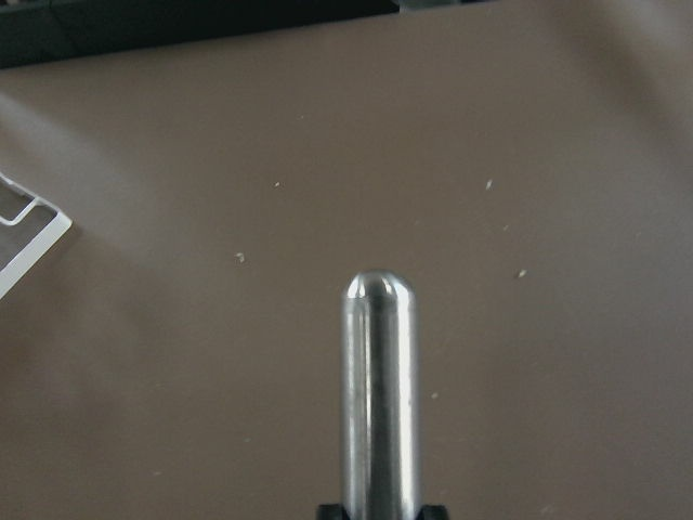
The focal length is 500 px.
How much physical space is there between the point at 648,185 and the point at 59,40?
0.479 meters

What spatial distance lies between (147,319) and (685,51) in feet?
1.457

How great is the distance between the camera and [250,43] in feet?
1.431

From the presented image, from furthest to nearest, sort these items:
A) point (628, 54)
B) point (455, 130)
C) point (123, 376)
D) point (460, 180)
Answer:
1. point (628, 54)
2. point (455, 130)
3. point (460, 180)
4. point (123, 376)

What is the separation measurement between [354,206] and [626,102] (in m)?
0.217

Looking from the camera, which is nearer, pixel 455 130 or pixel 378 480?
pixel 378 480

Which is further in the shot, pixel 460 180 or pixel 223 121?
pixel 223 121

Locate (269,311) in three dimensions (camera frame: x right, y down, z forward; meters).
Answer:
(-0.048, 0.030, 0.308)

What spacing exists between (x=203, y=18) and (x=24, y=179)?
0.196 meters

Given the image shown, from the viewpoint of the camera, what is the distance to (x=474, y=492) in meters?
0.251

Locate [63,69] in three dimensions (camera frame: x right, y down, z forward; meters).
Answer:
(-0.248, -0.169, 0.439)

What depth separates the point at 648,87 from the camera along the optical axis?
0.375 m

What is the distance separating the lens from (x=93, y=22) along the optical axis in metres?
0.423

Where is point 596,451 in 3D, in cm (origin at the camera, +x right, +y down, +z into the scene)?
(12.6, 9.6, 25.5)

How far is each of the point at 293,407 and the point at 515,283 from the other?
0.150 metres

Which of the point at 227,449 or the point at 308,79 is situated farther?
the point at 308,79

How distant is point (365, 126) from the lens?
14.86 inches

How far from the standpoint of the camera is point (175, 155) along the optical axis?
1.239 feet

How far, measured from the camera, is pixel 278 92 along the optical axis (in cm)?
40.3

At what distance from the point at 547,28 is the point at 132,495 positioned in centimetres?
44.8

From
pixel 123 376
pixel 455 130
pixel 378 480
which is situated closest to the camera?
pixel 378 480

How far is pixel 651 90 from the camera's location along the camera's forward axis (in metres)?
0.373

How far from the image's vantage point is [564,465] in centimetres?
25.3
